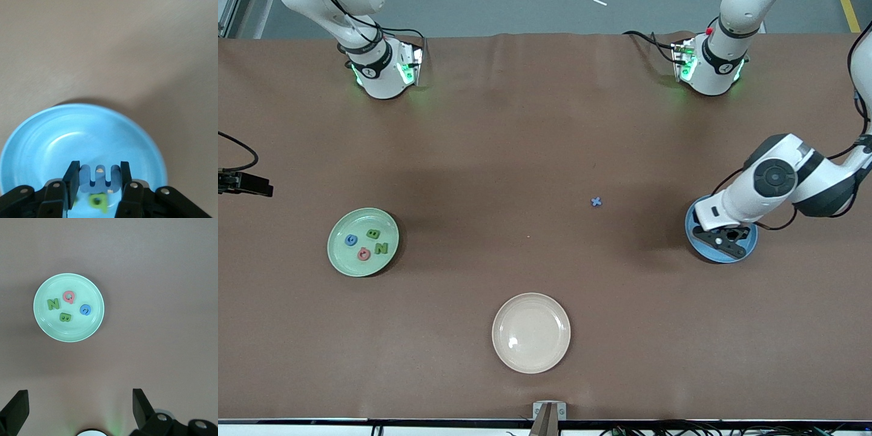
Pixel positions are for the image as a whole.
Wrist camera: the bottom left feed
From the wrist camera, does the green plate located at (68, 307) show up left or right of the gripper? I'm going with left.
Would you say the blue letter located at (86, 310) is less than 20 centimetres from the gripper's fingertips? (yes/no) No
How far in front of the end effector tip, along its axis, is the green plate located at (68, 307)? 36.4 centimetres along the approach axis.
